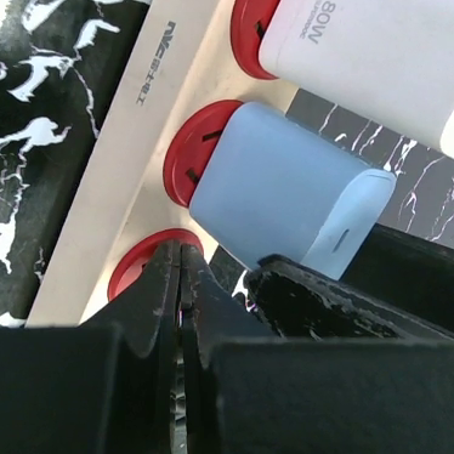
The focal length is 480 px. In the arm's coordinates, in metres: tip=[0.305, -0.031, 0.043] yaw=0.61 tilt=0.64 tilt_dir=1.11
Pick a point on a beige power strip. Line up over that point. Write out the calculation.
Beige power strip: at (120, 205)
Where the gripper would land: (127, 197)
Error right in the image ~ -0.014 m
Error up in the image ~ 0.017 m
Image right, in the arm's axes = (cos(yaw), sin(yaw)) = (cos(0.61), sin(0.61)) = (0.820, 0.573)
Image up, in the arm's axes = (-sin(yaw), cos(yaw)) = (-0.573, 0.820)
Move = error right * image right + error up * image up = -0.014 * (0.820, 0.573) + 0.017 * (-0.573, 0.820) = (-0.021, 0.006) m
Goal = tip + move = (0.305, -0.031) + (-0.021, 0.006) = (0.284, -0.025) m
Length of the move = sqrt((-0.021)**2 + 0.006**2) = 0.022 m
Lined up already (within 0.02 m)? 0.022 >= 0.02, so no
